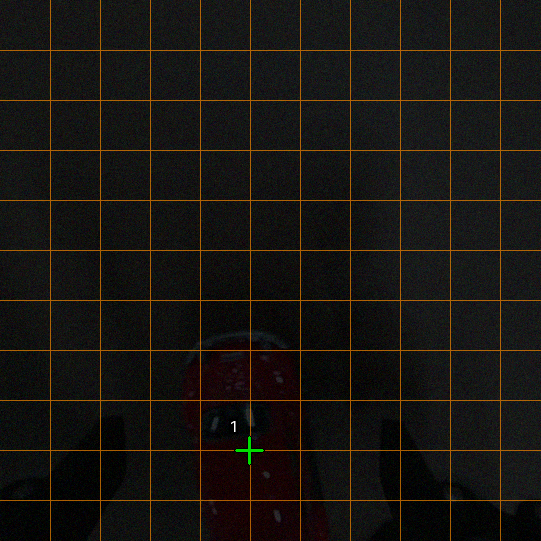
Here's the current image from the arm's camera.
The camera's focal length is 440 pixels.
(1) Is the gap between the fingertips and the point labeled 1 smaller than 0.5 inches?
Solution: No
